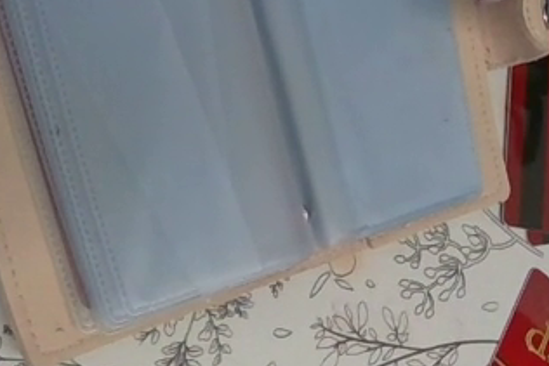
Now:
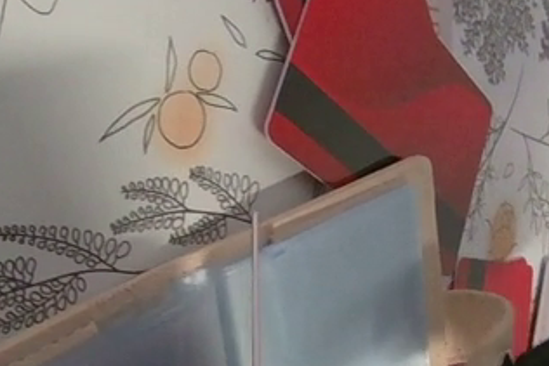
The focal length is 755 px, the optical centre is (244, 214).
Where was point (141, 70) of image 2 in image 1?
out of view
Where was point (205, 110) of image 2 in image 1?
out of view
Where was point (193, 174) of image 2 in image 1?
out of view
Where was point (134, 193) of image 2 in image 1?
out of view
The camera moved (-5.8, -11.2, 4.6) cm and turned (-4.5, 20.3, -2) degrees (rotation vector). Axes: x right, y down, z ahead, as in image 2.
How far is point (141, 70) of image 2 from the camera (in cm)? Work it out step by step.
Same point in image 1: out of view, so can't triangulate
Depth by eye ~ 13.1 cm
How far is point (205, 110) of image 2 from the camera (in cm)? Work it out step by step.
Same point in image 1: out of view, so can't triangulate
Depth by eye ~ 14.3 cm
